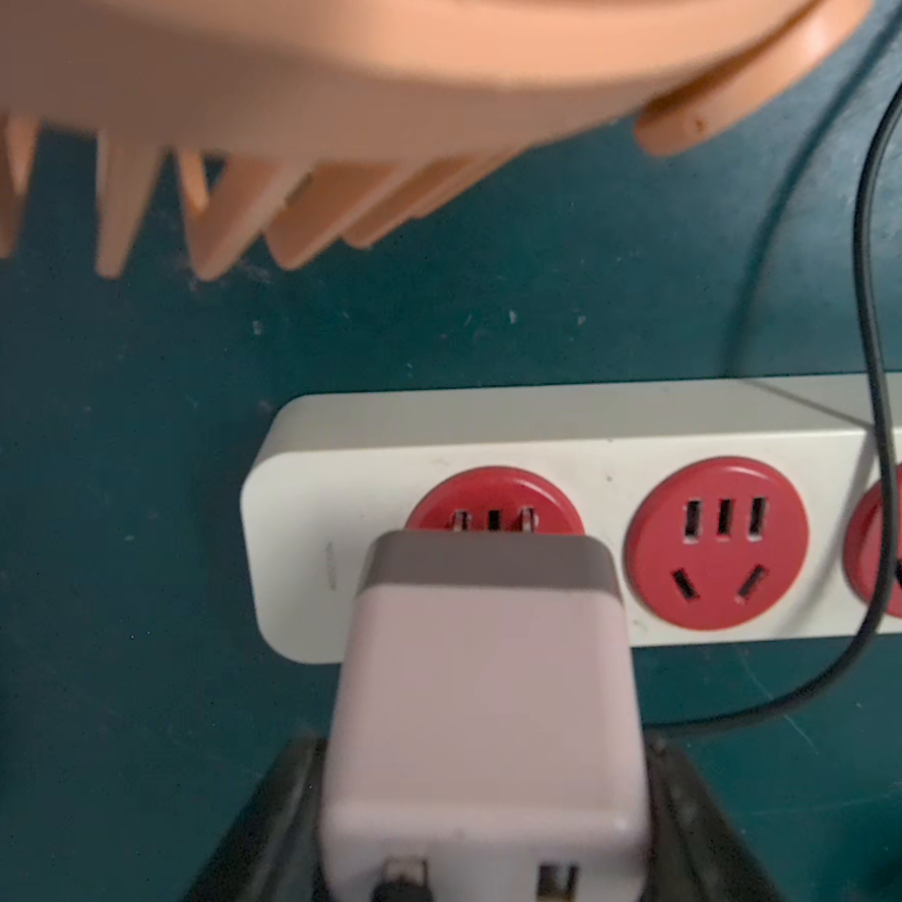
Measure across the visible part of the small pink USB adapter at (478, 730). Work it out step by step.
Real span ≈ 3.8 cm
Edges: (332, 726), (641, 736)
Apparent span = sqrt((641 - 332)^2 + (736 - 726)^2) = 309 px
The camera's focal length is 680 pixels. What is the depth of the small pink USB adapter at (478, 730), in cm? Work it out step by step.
Depth = focal length * real span / apparent span = 680 * 3.8 / 309 = 8.4 cm
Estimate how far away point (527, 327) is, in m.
0.150
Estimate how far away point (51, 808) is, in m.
0.186
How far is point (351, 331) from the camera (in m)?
0.148
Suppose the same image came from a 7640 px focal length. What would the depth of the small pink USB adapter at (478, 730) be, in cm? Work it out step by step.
Depth = focal length * real span / apparent span = 7640 * 3.8 / 309 = 94.0 cm
